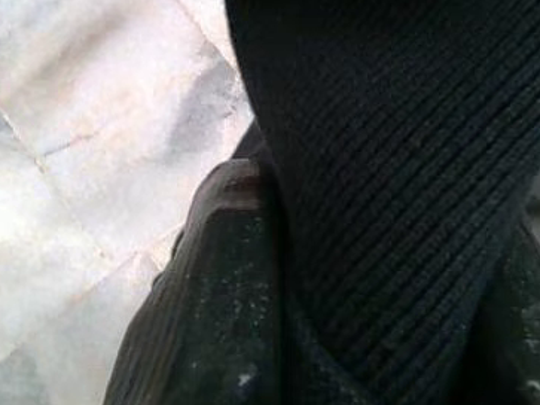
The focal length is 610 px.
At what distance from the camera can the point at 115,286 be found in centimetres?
78.2

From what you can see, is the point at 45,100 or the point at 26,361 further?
the point at 45,100

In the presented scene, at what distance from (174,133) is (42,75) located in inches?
8.13

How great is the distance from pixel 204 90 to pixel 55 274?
0.342 metres

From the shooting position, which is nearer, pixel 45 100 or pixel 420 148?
pixel 420 148

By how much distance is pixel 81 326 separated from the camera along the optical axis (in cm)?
75.8

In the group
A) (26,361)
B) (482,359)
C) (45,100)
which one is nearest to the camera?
(482,359)

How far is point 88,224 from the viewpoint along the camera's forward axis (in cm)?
80.3

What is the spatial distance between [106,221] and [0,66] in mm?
281

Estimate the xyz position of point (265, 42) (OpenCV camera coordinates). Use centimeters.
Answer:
(0.0, -1.8, 6.8)

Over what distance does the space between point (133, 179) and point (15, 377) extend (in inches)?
11.04

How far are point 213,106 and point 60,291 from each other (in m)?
0.340

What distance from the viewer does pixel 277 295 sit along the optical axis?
61 mm

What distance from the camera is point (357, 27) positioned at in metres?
0.063

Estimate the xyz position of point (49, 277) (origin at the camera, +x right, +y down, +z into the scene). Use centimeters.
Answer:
(-27.1, 9.1, 76.9)

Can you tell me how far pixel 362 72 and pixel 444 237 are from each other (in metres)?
0.019

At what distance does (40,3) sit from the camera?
91.2cm

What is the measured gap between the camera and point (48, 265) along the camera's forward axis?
2.536ft

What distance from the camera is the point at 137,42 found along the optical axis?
0.921 metres

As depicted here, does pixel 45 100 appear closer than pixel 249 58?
No

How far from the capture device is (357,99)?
6.1cm

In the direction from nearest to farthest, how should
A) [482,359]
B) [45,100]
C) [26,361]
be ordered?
[482,359], [26,361], [45,100]

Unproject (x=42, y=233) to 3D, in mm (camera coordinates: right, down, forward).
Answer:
(-289, 37, 787)
